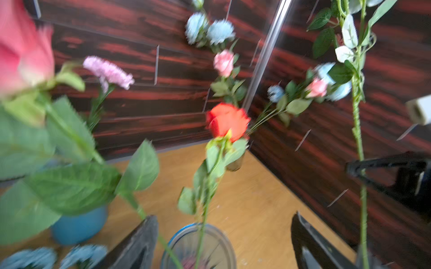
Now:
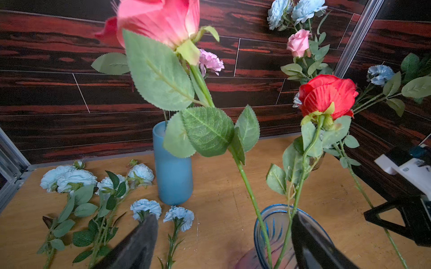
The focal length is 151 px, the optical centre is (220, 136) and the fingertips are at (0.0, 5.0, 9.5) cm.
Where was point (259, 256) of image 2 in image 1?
out of view
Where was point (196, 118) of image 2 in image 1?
[56, 180]
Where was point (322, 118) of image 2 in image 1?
[223, 142]
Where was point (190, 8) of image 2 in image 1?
[25, 58]
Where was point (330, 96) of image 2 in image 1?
[228, 124]
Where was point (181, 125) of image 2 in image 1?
[30, 194]
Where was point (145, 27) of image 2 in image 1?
out of view
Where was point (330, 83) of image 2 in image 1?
[228, 112]
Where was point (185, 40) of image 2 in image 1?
[25, 92]
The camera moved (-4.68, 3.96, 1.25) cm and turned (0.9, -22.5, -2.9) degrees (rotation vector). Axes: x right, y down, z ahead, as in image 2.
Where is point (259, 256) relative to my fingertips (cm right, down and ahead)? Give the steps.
In image 1: out of view, so can't triangulate
Depth by eye: about 18.9 cm
Right of the camera: about 4.9 cm
Down from the camera: about 14.1 cm
From the fingertips = (right, down, depth) - fingertips = (4.9, 14.1, 18.9) - (0.0, 5.0, 9.5) = (4.9, 9.1, 9.4) cm
Between the fingers? no
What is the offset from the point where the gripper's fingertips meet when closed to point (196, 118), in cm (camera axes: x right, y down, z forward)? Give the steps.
In image 1: (56, 180)
Lens distortion: small
With the camera's turn undone = (56, 180) rotated by (-0.9, 22.5, 2.9) degrees = (148, 166)
Parallax in x = 148 - 196 = -48 px
Pixels from centre = 148 - 220 = -72 px
Depth = (focal length * move right - pixels from centre * move ahead) / parallax = (151 * (-4.68) - (-72) * 1.25) / (-48) = (-706.68 - (-90)) / (-48) = -616.68 / (-48) = 12.8 cm
Right of the camera = (x - centre x) * depth / focal length = (196 - 220) * 12.8 / 151 = -2.0 cm
Down from the camera = (y - centre y) * depth / focal length = (118 - 136) * 12.8 / 151 = -1.5 cm
From the fingertips = (right, down, depth) - fingertips = (-2.0, -1.5, 12.8) - (0.0, 5.0, 9.5) = (-2.0, -6.5, 3.3) cm
Between the fingers? no
